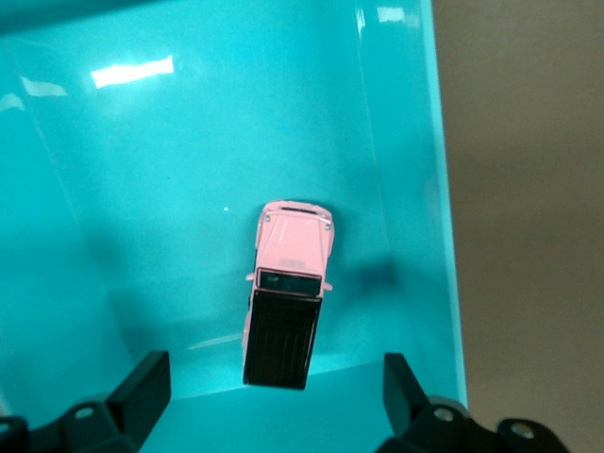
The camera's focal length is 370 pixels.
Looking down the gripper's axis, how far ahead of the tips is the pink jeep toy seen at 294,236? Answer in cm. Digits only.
7.7

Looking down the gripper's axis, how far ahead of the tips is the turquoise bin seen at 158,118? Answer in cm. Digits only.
9.6

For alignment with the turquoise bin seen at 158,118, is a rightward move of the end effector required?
nope

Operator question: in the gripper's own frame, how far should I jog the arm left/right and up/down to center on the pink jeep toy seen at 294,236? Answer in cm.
0.6 right, 4.6 up

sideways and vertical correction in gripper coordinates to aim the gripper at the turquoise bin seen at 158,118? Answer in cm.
8.6 left, 12.3 up

